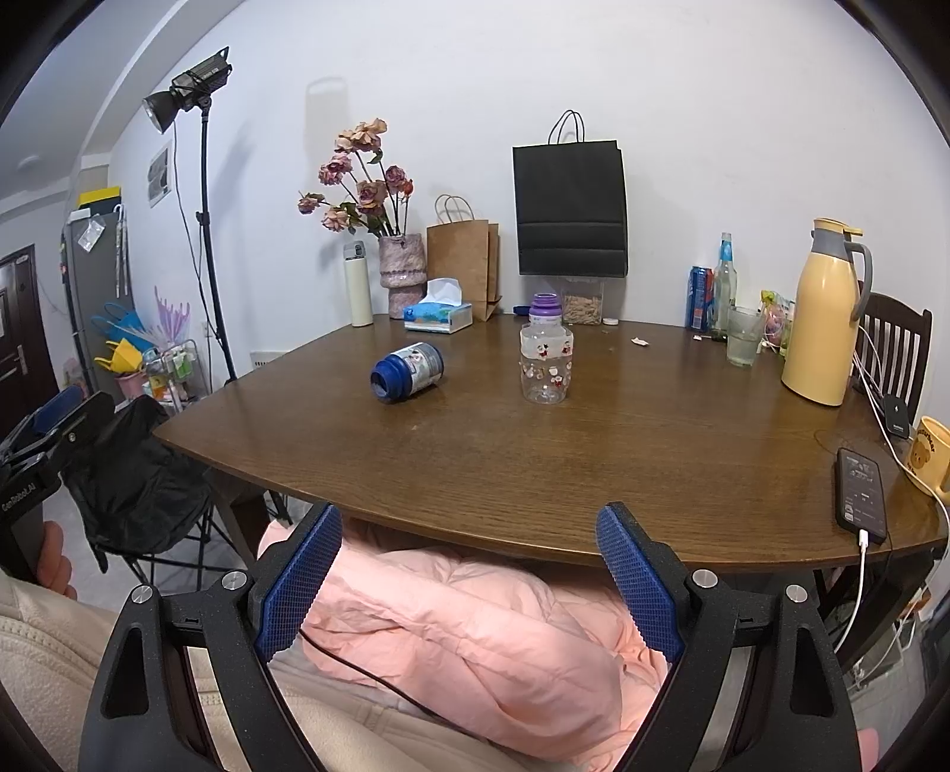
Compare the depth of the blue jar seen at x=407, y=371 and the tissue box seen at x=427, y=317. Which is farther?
the tissue box
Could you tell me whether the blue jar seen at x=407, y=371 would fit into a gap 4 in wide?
yep
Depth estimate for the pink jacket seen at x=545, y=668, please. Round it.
8 in
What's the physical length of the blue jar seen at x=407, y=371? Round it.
4 in
